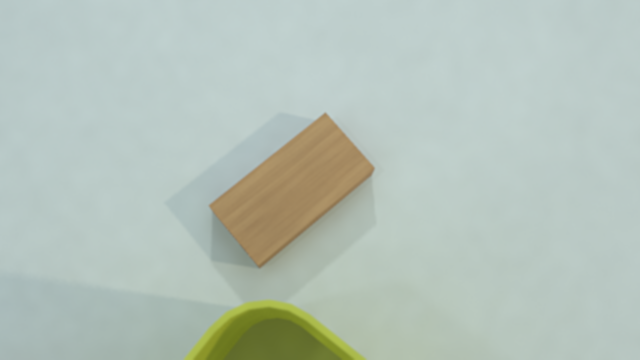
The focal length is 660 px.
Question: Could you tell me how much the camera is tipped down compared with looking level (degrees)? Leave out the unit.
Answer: 76

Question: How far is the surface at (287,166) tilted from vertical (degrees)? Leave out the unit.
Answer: 90

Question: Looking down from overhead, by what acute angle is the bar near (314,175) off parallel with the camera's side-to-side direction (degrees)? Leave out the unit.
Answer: 40

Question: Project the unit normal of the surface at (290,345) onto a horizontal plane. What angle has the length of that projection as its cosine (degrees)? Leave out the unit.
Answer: 90

